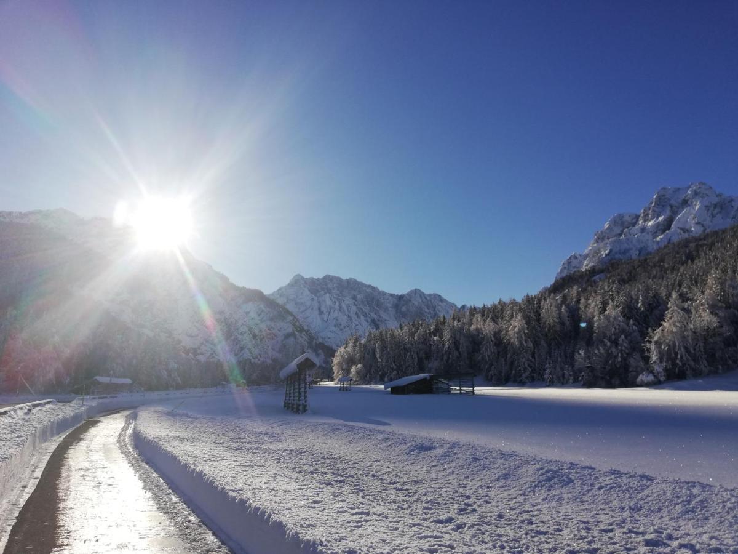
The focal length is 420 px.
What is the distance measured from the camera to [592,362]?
186ft

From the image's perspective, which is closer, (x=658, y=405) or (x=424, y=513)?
(x=424, y=513)

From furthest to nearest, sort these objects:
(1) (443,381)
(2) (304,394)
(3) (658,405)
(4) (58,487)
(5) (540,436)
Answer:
(1) (443,381) > (2) (304,394) > (3) (658,405) > (5) (540,436) > (4) (58,487)

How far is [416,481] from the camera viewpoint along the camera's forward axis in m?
9.82

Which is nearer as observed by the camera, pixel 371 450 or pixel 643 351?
pixel 371 450

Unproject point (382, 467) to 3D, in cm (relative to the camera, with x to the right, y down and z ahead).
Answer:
(35, 509, 1123)

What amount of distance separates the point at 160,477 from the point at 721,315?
62529 mm

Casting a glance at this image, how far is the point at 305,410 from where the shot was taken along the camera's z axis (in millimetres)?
33531

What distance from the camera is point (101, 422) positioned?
32875mm

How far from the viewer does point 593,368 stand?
5691cm

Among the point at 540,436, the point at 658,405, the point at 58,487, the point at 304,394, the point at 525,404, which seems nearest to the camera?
the point at 58,487

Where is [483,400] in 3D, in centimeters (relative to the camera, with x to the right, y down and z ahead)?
(939, 1009, 3434)

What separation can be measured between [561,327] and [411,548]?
6970 centimetres

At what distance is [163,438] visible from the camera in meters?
17.9

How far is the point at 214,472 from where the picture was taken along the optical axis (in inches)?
416

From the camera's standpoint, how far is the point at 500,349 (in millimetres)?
74500

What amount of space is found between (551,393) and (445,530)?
3926 cm

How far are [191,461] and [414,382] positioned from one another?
42191 mm

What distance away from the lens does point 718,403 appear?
24000 millimetres

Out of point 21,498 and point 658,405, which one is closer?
point 21,498

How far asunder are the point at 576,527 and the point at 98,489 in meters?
11.9

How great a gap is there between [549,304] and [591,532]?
69818 mm

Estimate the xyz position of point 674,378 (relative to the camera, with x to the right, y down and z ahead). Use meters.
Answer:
(36.86, 12.19, 50.56)
